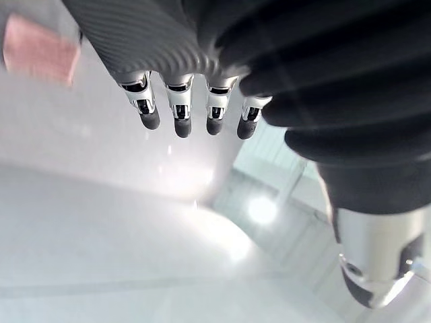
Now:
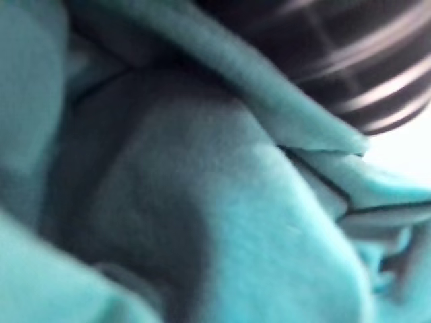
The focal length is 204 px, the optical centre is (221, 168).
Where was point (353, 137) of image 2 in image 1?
moved
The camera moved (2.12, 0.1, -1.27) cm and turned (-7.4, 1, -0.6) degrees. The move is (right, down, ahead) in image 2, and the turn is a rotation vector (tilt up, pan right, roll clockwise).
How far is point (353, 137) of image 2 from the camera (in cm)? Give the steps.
Same point in image 1: it moved, so can't triangulate
Depth by eye ≈ 7.2 cm
